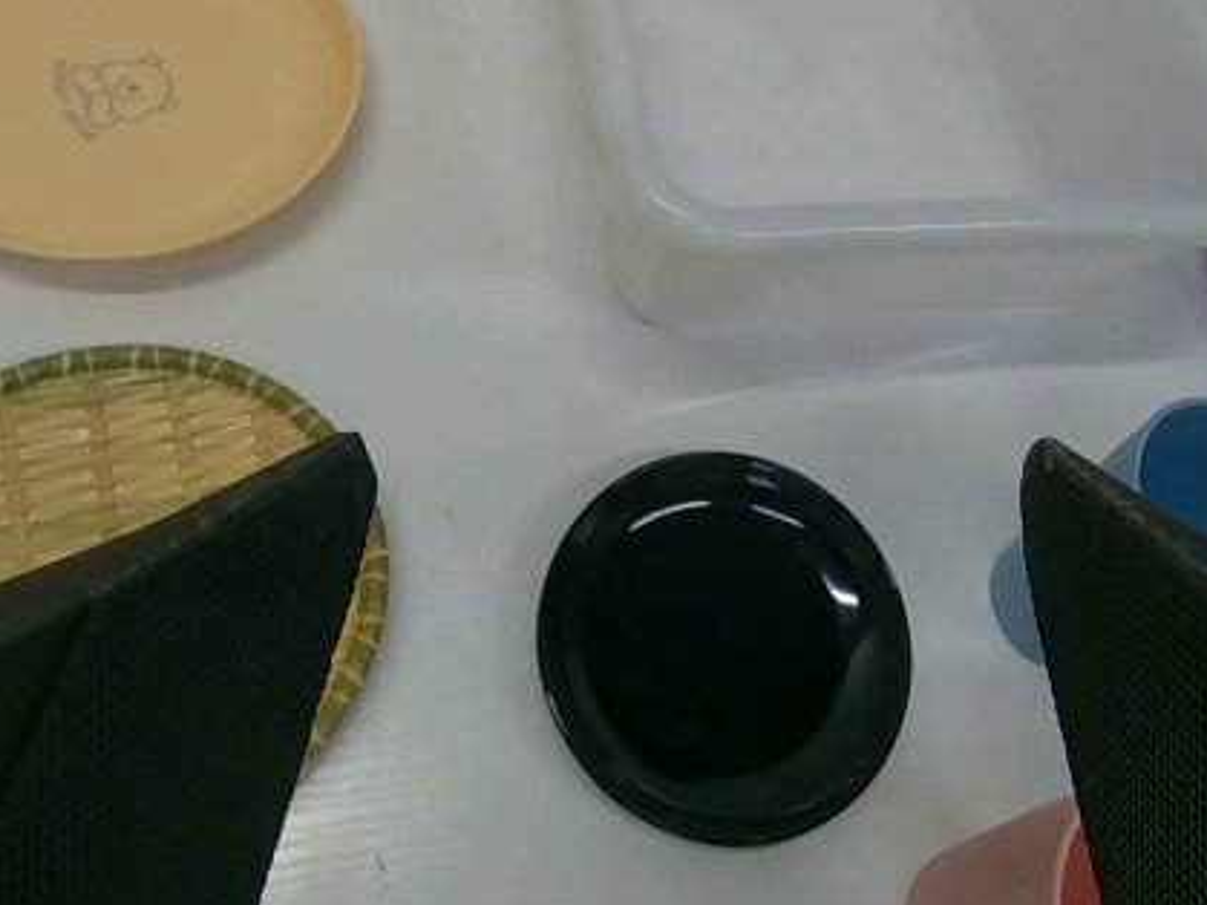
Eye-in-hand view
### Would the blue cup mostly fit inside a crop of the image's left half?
no

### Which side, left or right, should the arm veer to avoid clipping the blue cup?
left

